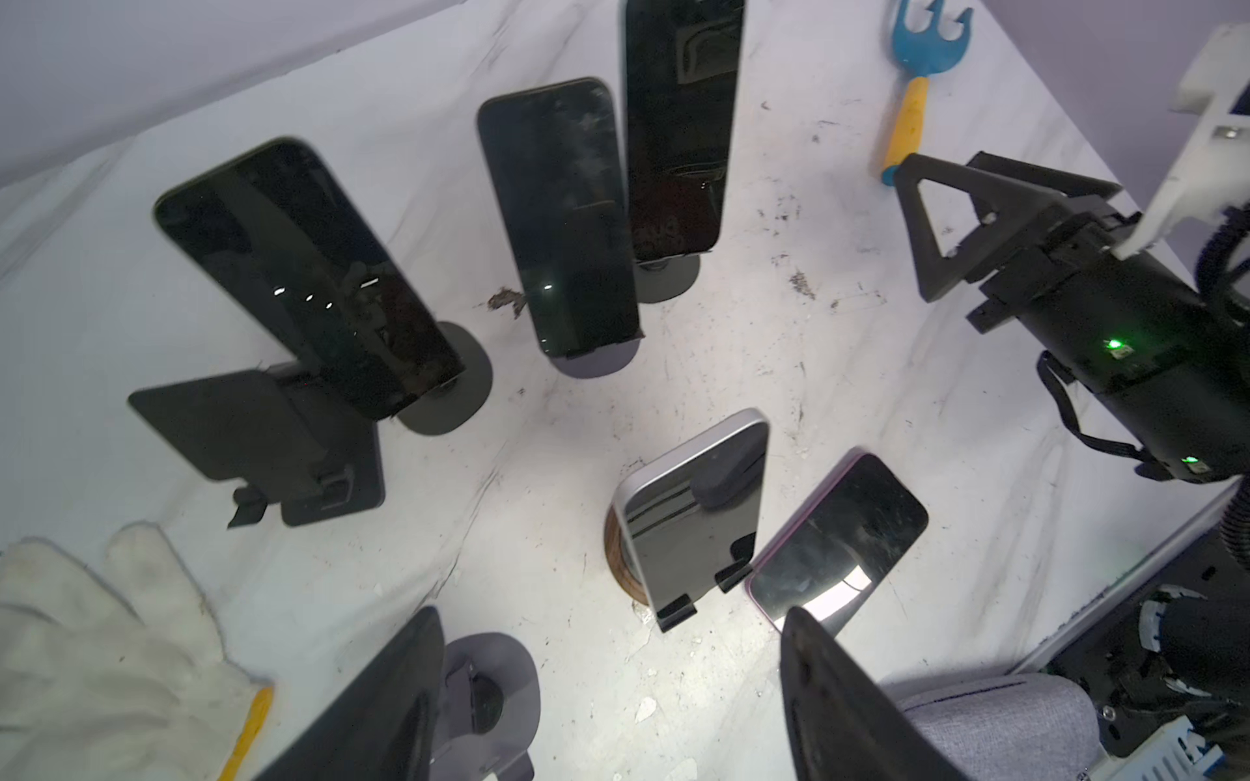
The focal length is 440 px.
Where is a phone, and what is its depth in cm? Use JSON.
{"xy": [853, 530], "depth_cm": 34.2}
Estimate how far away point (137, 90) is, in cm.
37.6
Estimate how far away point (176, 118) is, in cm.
38.0
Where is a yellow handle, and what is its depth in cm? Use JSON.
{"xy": [909, 125], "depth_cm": 40.1}
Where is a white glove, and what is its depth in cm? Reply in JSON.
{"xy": [127, 698], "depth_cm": 28.9}
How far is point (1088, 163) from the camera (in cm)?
43.7
